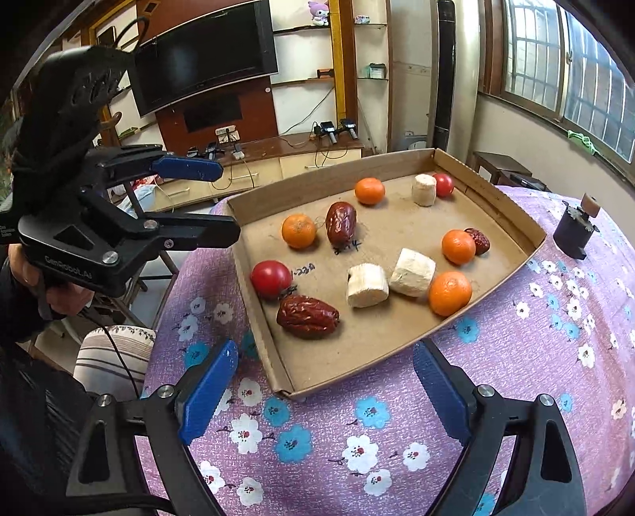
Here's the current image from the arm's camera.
**Question:** camera to the red tomato at (272,276) distance pls
(Unit: inches)
**Answer:** 7.2

**Question:** Next, the distance between the wrinkled red date at (307,318) and the orange at (451,289). (Unit: inches)
**Answer:** 4.1

**Question:** Teleop here, how wide is the wrinkled red date at (307,318) so I can set the jaws? (Unit: inches)
**Answer:** 1.7

**Question:** distance the tray at (298,368) and the red tomato at (272,276)
(Unit: inches)
**Answer:** 2.8

